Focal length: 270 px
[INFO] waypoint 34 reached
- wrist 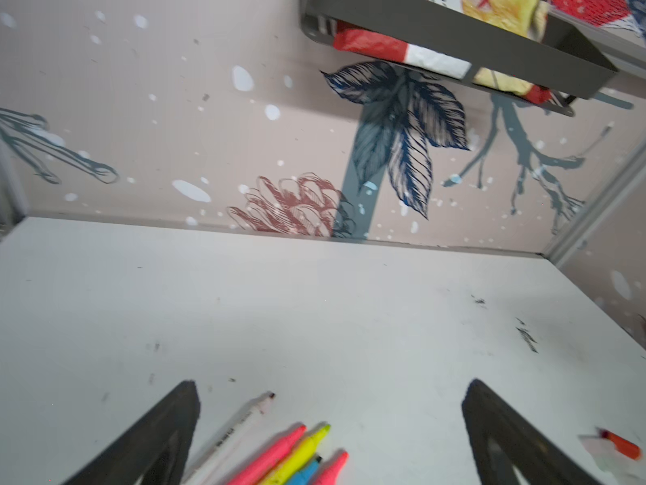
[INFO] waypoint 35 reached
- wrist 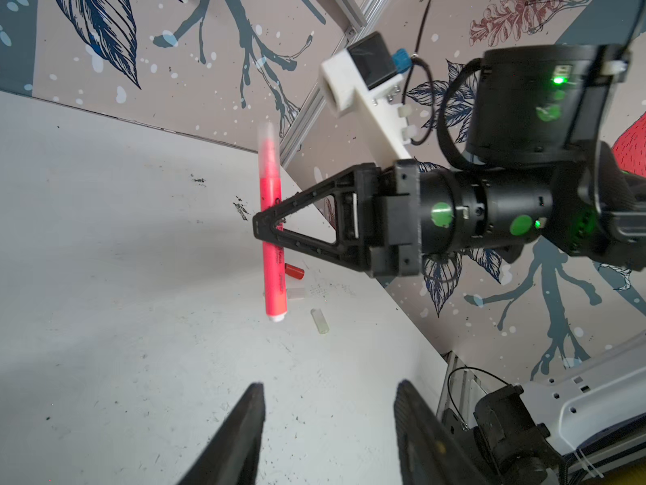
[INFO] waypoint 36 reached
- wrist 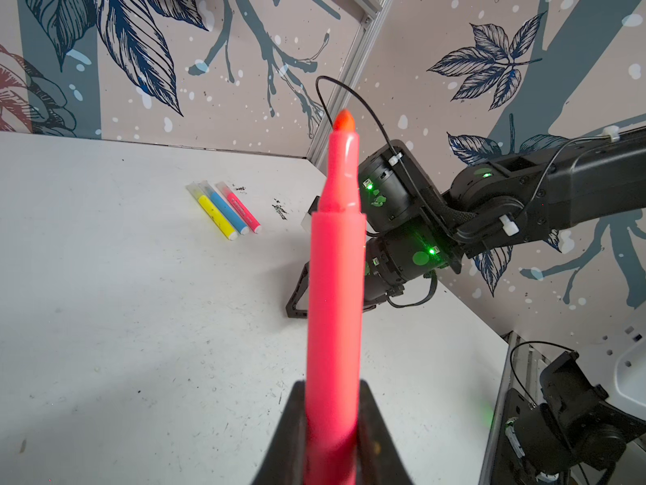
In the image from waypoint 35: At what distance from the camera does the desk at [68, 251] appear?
28.6 centimeters
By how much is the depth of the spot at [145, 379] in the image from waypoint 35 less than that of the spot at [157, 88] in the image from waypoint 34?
14.9 centimeters
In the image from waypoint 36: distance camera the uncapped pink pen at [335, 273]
6.8 centimeters
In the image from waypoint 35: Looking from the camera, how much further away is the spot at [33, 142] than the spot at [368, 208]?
17.8 centimeters
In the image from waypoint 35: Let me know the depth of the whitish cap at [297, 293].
46.7 centimeters
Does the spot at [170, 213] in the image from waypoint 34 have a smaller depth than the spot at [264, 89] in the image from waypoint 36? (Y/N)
Y
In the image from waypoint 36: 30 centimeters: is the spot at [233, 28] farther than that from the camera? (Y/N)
Y
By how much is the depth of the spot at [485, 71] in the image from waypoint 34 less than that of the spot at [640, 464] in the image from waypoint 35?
21.0 centimeters
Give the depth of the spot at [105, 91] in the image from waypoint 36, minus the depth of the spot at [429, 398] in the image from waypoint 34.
11.7 centimeters
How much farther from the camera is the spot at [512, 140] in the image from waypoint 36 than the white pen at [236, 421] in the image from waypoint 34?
27.6 centimeters
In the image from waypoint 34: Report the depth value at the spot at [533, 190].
63.7 centimeters
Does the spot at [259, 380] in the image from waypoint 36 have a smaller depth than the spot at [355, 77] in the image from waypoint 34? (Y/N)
Y
